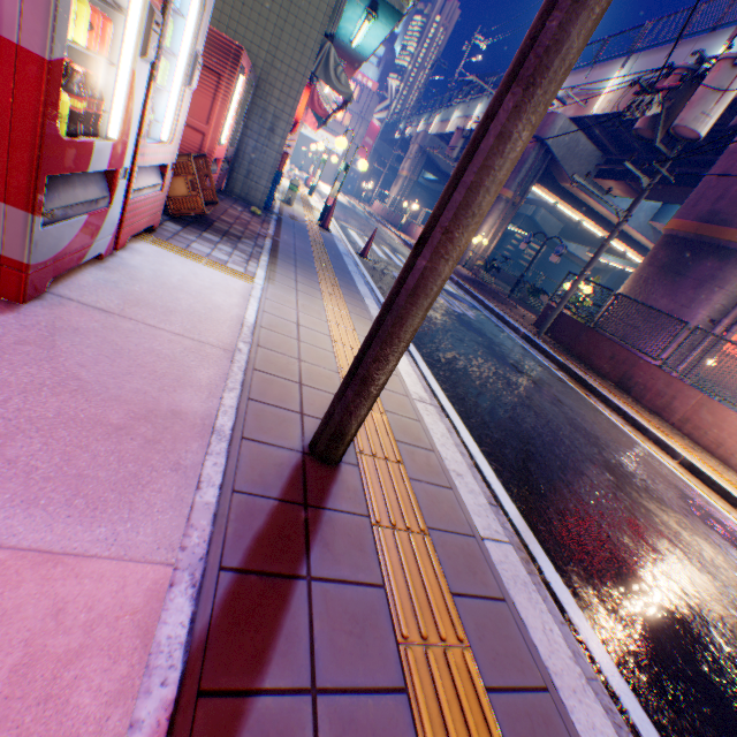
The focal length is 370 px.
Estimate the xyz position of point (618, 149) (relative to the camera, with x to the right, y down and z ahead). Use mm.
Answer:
(13541, -11860, 19922)

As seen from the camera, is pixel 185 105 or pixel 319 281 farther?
pixel 319 281

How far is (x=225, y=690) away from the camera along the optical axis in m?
1.01

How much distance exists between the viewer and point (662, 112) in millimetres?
9578

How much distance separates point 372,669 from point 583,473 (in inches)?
153

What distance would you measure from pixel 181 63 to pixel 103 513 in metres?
3.61

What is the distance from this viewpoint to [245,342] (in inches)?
106

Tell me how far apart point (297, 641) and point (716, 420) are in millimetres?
10447

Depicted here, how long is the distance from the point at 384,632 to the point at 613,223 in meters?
30.1

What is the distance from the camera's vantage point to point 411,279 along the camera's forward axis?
1585 millimetres

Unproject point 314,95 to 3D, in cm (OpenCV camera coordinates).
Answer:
(-163, -834, 1124)

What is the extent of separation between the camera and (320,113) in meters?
11.5

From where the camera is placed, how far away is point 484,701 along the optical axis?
1297 mm

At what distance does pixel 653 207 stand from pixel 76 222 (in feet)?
98.4

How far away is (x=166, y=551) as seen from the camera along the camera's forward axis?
124 centimetres

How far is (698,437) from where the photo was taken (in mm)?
8273

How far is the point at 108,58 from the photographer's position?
6.79ft

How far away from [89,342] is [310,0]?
764 centimetres

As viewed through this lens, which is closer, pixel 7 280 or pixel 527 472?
pixel 7 280

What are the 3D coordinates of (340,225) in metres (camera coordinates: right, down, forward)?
(-1.13, -5.72, 14.70)

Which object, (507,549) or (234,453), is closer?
(234,453)

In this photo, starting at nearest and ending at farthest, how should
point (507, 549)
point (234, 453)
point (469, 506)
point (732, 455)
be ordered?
point (234, 453), point (507, 549), point (469, 506), point (732, 455)

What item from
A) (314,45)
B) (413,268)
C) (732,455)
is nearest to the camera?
(413,268)
